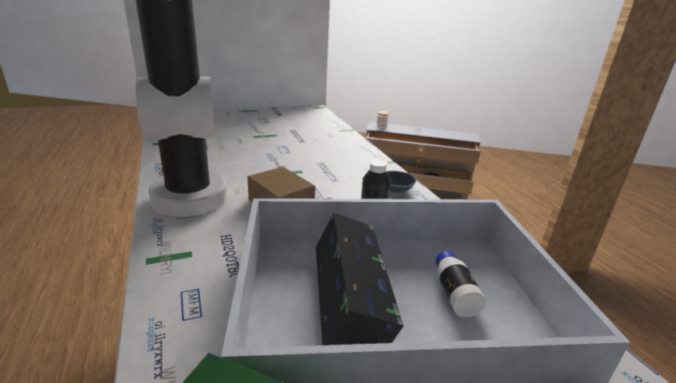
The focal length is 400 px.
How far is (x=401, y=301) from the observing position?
21.28 inches

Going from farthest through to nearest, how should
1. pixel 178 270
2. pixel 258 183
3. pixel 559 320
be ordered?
pixel 258 183 → pixel 178 270 → pixel 559 320

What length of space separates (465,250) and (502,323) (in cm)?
15.9

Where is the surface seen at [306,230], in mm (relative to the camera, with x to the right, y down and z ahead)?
(-51, 64, 650)

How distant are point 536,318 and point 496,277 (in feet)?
0.282

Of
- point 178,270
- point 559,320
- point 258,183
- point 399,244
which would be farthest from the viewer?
point 258,183

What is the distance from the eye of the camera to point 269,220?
63.5cm

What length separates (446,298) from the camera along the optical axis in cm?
55.0

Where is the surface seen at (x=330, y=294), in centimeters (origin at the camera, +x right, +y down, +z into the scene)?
(-0.9, 12.1, 46.9)

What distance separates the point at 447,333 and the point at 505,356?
0.346ft

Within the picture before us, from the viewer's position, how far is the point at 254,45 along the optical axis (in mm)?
1256

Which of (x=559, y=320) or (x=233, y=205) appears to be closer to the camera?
(x=559, y=320)

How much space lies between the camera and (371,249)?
0.531 meters

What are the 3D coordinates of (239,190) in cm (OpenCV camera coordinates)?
(-19.9, -0.2, 80.8)

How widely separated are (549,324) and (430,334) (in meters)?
0.161

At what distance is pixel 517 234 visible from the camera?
0.589 m

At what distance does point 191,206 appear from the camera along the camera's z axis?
69.5cm

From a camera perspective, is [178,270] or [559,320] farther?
[178,270]

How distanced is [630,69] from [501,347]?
5.382ft

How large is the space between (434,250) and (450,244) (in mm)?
39

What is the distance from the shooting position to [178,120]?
2.100 ft

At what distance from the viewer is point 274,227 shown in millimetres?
642

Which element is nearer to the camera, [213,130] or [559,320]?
[559,320]
